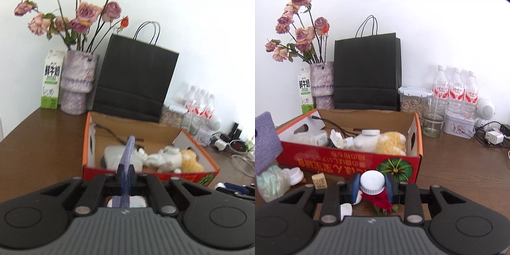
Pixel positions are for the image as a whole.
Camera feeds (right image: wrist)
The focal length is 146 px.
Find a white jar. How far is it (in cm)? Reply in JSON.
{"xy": [368, 139], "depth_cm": 31.0}
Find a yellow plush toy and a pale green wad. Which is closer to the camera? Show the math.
Yellow plush toy: pixel (391, 144), depth ≈ 27.9 cm
Pale green wad: pixel (271, 183), depth ≈ 19.3 cm
Depths: 19.3 < 27.9
Closer: pale green wad
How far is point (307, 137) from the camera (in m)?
0.294
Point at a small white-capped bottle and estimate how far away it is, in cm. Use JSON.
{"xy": [372, 181], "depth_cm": 12.7}
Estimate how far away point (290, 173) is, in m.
0.248
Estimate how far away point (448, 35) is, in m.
0.398
